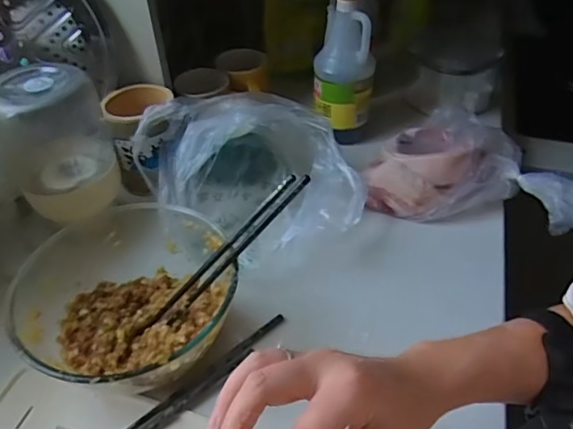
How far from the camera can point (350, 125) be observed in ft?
2.407

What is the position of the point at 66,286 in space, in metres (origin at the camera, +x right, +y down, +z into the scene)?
(-0.225, 0.074, 0.510)

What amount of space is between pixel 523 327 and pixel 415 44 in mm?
720

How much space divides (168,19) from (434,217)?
608 millimetres

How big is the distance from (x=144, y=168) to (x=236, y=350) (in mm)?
277

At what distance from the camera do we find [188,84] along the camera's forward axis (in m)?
0.758

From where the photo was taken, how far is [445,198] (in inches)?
24.51

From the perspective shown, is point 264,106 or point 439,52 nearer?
point 264,106

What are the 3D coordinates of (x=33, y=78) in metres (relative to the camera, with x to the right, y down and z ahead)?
(-0.275, -0.148, 0.542)

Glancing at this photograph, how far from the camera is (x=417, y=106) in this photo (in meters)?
0.830

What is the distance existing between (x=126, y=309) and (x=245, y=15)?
2.410 feet

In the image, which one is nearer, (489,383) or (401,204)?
(489,383)

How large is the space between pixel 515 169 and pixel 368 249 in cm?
22.0

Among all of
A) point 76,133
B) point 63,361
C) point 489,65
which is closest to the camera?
point 63,361

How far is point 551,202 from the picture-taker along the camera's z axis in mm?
597

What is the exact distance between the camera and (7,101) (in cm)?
51.0

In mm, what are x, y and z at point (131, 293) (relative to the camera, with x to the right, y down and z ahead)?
(-166, 85, 531)

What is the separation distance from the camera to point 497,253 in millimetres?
600

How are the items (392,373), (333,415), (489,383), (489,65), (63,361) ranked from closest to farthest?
(333,415)
(392,373)
(489,383)
(63,361)
(489,65)

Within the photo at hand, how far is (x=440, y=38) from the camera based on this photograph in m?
1.002

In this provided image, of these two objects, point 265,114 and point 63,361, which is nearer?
point 63,361

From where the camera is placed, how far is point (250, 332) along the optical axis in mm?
512

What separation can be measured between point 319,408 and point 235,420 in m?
0.046
